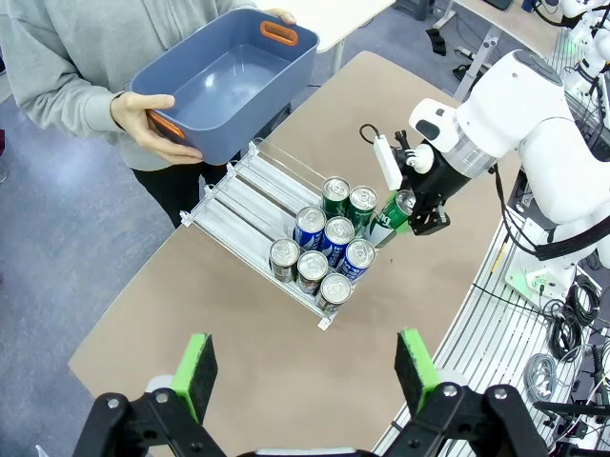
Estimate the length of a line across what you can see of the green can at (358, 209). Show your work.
True size ~ 4.2 cm
Opposite edges: (348, 208), (372, 212)
Size in the image = sqrt((372 - 348)**2 + (212 - 208)**2) = 24 px
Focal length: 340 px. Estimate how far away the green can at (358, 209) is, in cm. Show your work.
Distance = focal length * true size / size in the image = 340 * 4.2 / 24 = 59.5 cm
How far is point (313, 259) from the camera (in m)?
0.574
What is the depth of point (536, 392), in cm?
71.8
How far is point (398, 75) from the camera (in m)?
0.944
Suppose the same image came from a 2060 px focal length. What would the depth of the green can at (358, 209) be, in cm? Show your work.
Distance = focal length * true size / size in the image = 2060 * 4.2 / 24 = 360.5 cm
